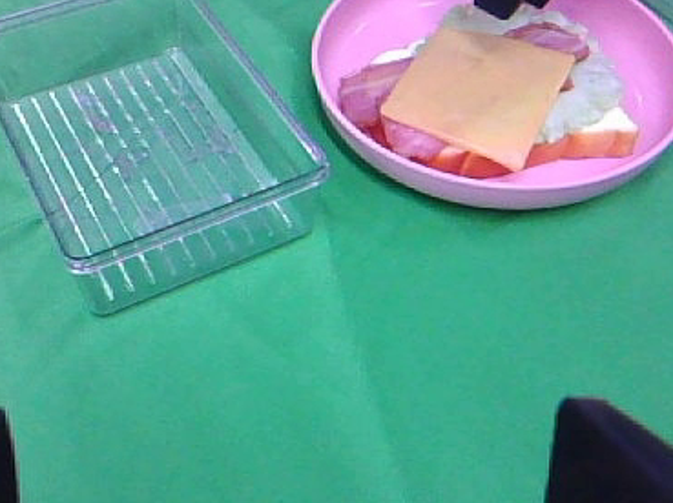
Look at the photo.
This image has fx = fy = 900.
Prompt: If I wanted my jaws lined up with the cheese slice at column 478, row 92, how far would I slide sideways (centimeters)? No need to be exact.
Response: Right 11 cm.

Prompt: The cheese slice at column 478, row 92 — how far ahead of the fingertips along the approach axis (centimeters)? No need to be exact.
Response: About 38 cm.

